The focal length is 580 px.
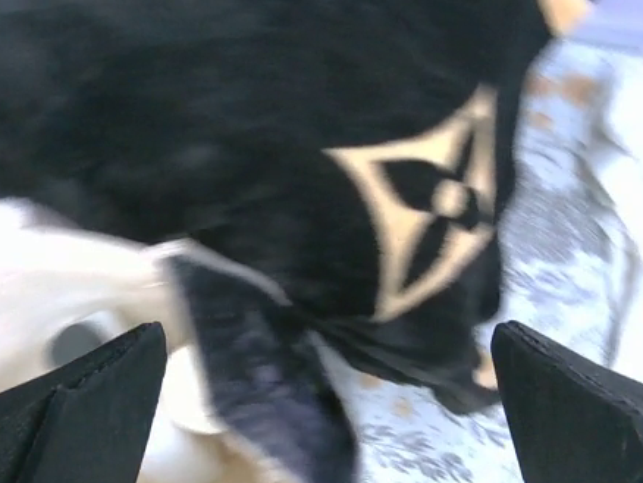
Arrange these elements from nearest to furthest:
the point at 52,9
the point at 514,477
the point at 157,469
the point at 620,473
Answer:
the point at 620,473 → the point at 52,9 → the point at 157,469 → the point at 514,477

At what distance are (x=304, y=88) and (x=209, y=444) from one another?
0.892ft

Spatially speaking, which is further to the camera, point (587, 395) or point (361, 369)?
point (361, 369)

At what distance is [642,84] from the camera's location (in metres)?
0.501

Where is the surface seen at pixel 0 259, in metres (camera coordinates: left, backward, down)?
(0.153, -0.275, 0.009)

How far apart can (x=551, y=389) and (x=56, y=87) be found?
0.339 metres

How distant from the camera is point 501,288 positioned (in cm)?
44.1

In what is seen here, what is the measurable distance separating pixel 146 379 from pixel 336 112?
0.757ft

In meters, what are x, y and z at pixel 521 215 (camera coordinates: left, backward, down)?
(-0.191, -0.544, -0.025)

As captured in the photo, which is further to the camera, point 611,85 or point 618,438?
point 611,85

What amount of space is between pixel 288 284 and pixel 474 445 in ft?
0.790

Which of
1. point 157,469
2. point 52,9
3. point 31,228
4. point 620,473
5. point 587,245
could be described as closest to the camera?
point 620,473

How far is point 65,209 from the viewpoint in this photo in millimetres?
410

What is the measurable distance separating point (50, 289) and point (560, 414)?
301mm

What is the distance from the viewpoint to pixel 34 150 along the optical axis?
14.83 inches

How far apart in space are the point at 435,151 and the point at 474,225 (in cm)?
6.1

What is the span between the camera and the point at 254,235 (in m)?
0.363

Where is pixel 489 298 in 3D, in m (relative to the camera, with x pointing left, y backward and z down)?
(-0.127, -0.431, 0.043)

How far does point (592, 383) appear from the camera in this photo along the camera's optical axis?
3.82 inches

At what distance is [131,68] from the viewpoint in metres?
0.339

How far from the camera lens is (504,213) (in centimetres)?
43.5

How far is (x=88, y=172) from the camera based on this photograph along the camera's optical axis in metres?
0.373
